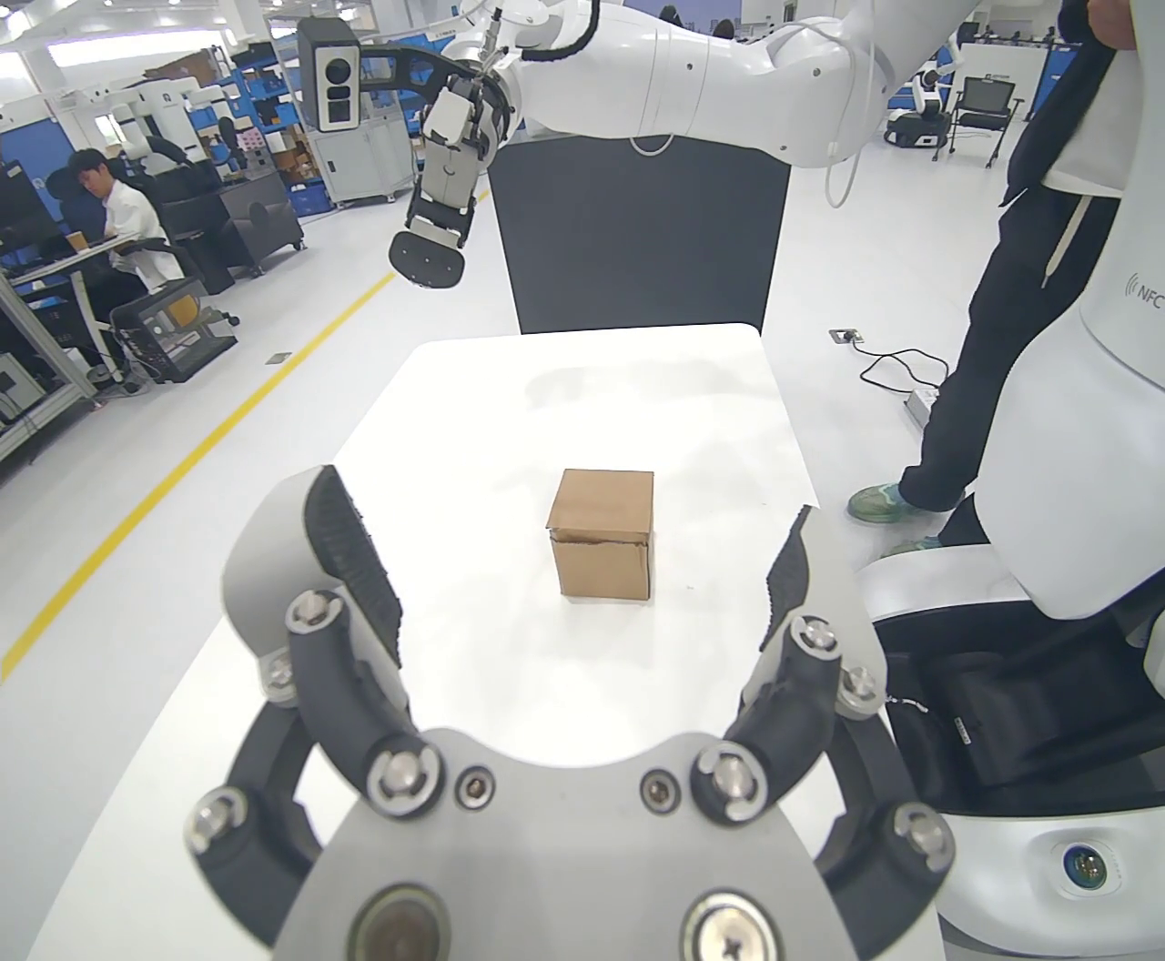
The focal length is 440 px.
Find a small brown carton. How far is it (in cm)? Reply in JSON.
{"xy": [601, 515], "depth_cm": 34.5}
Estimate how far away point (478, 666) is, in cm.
36.3
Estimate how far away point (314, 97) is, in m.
0.284
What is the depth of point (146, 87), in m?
2.866
